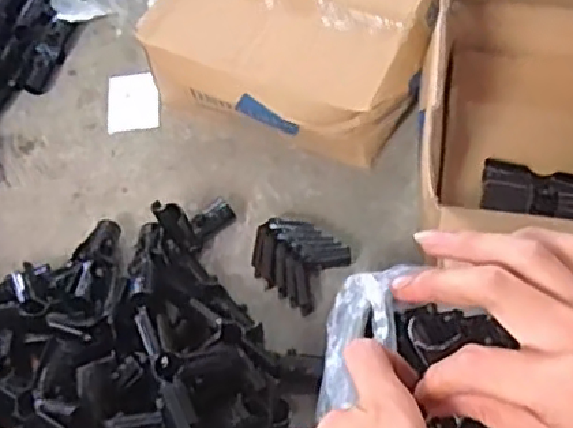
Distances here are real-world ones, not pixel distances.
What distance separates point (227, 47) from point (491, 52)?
1.074 ft

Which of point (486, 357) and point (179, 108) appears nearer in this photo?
point (486, 357)

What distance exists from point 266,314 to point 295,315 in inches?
1.29

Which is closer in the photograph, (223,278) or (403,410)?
(403,410)

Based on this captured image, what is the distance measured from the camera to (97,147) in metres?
1.020

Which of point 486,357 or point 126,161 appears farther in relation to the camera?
point 126,161

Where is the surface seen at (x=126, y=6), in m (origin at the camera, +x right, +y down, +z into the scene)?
(-0.229, -0.297, 1.106)

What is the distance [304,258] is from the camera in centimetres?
88.2

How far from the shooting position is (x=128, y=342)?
80.2cm

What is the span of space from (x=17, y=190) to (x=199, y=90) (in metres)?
0.267

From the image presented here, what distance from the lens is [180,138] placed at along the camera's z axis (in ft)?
3.338

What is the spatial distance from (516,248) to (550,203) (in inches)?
19.58

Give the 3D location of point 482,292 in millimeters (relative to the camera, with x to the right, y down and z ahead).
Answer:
(89, 35, 352)

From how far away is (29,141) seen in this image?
1040mm

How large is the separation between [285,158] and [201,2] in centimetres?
21.8

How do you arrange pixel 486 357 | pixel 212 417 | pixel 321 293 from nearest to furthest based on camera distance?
pixel 486 357
pixel 212 417
pixel 321 293

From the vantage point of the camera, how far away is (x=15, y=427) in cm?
71.9

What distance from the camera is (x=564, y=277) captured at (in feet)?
1.160

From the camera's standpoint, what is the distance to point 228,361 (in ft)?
2.503

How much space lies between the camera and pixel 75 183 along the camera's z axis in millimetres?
997

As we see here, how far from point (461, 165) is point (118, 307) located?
412mm

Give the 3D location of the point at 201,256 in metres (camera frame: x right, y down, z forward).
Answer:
(-0.098, 0.049, 0.909)

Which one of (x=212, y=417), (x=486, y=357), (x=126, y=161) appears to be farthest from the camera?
(x=126, y=161)
